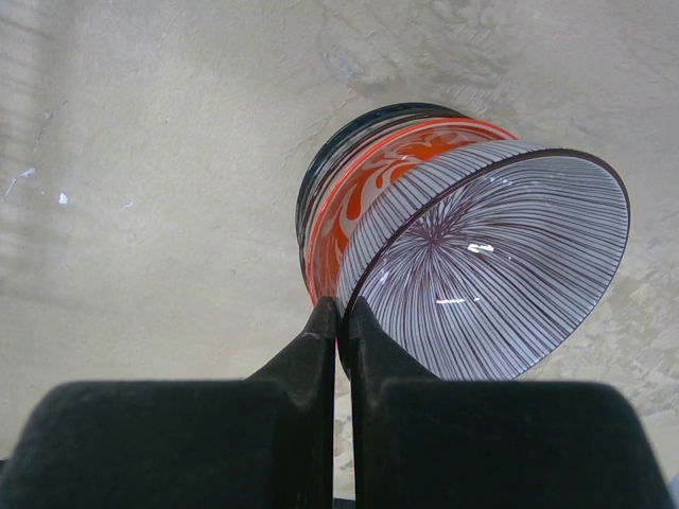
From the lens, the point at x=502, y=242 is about 17.8 cm away.
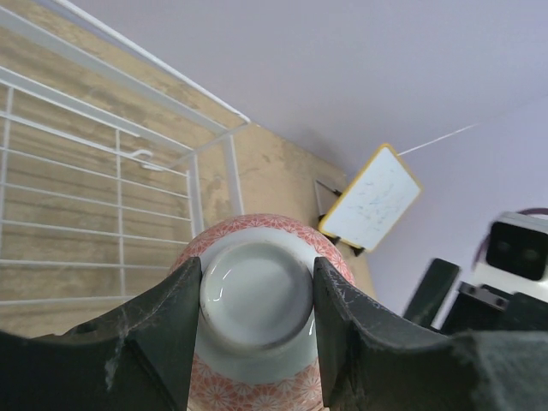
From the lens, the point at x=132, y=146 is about 37.2 cm away.
